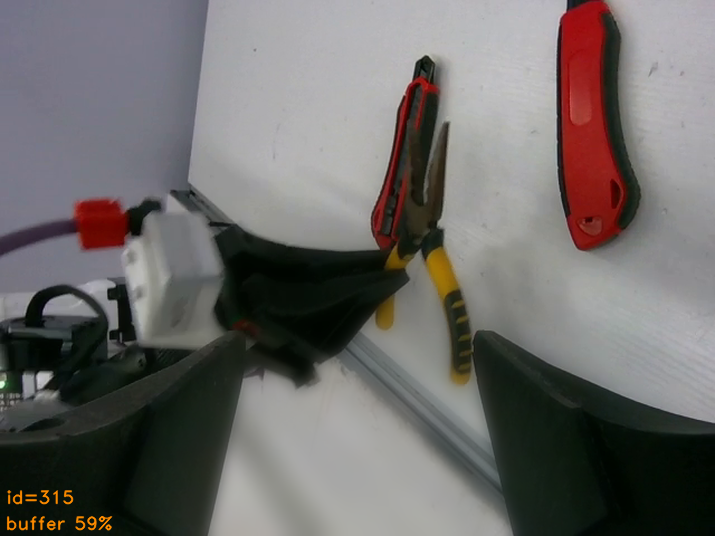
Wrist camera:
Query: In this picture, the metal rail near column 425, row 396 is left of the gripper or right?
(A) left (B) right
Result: (B) right
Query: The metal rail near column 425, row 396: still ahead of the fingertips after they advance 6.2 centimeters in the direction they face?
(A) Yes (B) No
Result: (A) Yes
